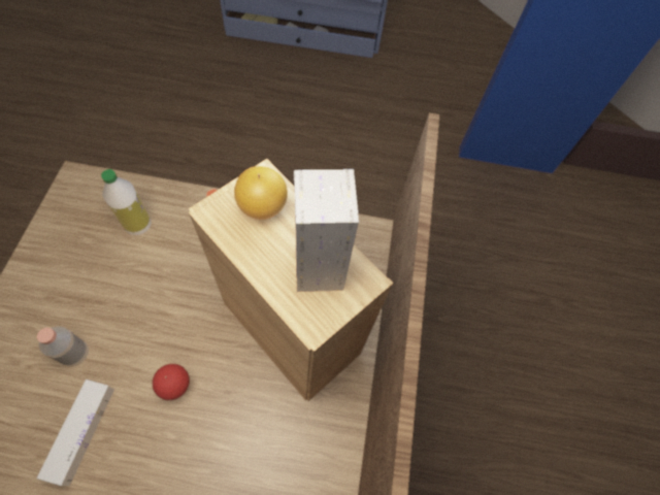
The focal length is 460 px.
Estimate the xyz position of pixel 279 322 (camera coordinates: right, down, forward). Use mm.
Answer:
(-75, 112, 694)

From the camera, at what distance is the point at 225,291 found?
95.4cm

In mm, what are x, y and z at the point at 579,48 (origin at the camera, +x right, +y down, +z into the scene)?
(880, -701, 1640)

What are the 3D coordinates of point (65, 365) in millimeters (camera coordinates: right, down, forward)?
(-572, 255, 1004)

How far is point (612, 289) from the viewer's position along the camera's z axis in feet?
6.401

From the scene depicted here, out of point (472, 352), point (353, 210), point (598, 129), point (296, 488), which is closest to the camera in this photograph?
point (353, 210)

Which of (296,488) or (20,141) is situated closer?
(296,488)

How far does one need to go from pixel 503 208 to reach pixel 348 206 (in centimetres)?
176.8

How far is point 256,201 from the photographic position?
2.234ft

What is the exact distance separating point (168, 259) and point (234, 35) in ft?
5.906

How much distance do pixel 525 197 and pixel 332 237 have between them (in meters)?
1.852

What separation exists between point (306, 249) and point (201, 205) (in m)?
0.262

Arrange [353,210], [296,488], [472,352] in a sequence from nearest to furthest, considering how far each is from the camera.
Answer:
[353,210]
[296,488]
[472,352]

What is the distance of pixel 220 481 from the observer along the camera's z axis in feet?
3.035

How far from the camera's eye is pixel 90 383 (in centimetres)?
95.9

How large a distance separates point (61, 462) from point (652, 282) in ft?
7.202

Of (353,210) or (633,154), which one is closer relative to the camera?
(353,210)

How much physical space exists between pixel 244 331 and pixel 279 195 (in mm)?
480

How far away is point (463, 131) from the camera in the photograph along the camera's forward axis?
7.592 feet

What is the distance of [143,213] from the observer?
3.718ft

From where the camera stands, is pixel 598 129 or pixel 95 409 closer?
pixel 95 409

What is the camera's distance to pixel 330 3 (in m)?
2.266

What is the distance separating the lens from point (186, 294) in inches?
43.45
